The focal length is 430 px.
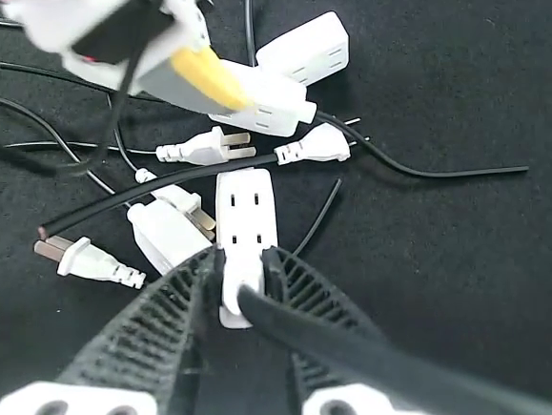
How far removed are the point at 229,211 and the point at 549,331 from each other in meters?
0.170

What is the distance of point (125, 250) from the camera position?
0.220 meters

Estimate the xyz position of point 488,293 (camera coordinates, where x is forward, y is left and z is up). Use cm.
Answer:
(22.5, -10.8, -4.3)

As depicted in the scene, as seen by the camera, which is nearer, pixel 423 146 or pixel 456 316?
pixel 456 316

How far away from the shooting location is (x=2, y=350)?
0.203m

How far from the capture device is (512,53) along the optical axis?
0.272m

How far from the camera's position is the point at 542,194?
24.4 centimetres

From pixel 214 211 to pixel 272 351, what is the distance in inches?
3.00

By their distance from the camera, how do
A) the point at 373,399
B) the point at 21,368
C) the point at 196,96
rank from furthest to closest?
the point at 21,368 → the point at 196,96 → the point at 373,399

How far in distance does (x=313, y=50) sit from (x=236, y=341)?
0.513ft

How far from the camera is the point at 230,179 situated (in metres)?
0.217

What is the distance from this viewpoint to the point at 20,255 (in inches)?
8.54

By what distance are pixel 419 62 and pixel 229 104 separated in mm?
143

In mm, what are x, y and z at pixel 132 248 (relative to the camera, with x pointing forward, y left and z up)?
(221, 73, -21)

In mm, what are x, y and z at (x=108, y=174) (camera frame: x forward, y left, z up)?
(232, 91, 18)

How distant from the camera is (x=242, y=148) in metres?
0.236

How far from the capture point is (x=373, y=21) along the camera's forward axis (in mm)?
273

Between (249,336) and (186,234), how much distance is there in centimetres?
5.9

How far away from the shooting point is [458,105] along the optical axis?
258mm

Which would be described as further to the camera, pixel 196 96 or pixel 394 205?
pixel 394 205

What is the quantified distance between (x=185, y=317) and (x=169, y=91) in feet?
0.311

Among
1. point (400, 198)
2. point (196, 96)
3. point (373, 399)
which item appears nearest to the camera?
point (373, 399)
